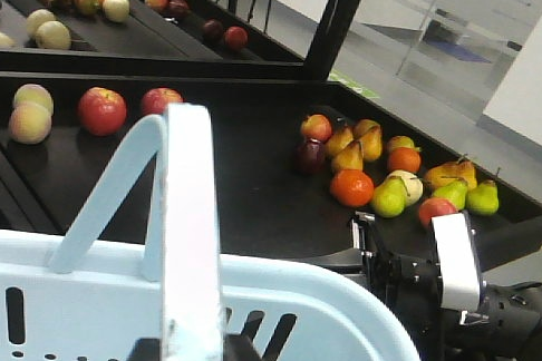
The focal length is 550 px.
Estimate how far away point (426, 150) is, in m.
1.453
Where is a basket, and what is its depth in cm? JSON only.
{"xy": [32, 320], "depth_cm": 26.7}
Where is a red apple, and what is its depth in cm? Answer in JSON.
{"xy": [102, 107], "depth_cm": 106.7}
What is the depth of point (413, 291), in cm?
42.2
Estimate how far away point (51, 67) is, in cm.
121.6
